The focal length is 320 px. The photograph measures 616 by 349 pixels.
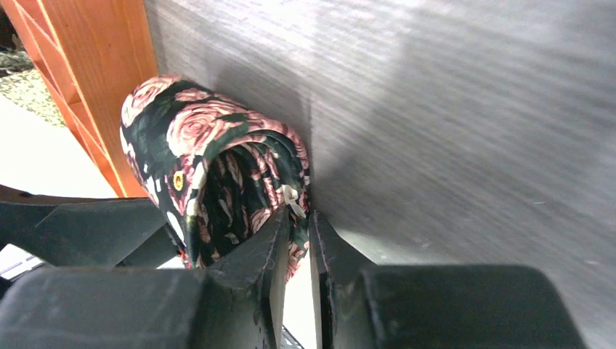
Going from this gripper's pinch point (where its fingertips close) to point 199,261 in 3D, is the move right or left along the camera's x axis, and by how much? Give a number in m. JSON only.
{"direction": "left", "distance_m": 0.035}

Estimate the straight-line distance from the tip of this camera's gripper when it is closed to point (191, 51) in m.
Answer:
0.104

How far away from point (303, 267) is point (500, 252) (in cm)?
12.0

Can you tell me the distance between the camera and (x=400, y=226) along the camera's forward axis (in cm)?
11.5

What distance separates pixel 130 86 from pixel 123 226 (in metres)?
0.090

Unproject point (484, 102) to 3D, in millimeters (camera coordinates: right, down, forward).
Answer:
(43, -18, 75)

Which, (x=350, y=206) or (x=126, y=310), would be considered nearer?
(x=126, y=310)

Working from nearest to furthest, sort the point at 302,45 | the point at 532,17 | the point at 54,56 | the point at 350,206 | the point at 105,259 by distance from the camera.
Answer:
the point at 532,17
the point at 302,45
the point at 350,206
the point at 105,259
the point at 54,56

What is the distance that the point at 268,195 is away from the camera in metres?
0.145

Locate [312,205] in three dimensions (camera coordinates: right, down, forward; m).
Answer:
(0.004, 0.013, 0.150)

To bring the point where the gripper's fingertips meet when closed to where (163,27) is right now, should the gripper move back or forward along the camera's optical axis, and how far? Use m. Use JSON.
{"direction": "forward", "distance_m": 0.028}

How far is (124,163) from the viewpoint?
0.773ft

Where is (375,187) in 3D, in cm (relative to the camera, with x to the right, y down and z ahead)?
(2.6, 0.3, 11.5)

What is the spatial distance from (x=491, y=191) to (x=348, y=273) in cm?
4.5

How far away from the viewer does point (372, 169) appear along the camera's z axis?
0.366ft

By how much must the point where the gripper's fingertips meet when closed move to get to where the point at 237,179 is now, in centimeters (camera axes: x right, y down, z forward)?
(-2.9, -1.7, 0.2)

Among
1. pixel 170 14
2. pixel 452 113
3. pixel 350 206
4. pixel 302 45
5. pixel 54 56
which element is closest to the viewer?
pixel 452 113

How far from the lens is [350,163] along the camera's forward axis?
118 millimetres

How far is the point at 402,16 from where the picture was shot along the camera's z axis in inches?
3.12

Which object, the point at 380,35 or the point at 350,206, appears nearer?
the point at 380,35

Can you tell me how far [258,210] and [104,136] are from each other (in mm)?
136

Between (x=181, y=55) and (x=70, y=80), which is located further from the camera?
(x=70, y=80)

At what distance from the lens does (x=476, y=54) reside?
71mm

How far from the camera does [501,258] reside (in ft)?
0.297

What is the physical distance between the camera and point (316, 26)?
0.329ft

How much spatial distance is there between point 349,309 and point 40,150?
0.635 m

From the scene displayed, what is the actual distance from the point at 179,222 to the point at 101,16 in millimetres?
137
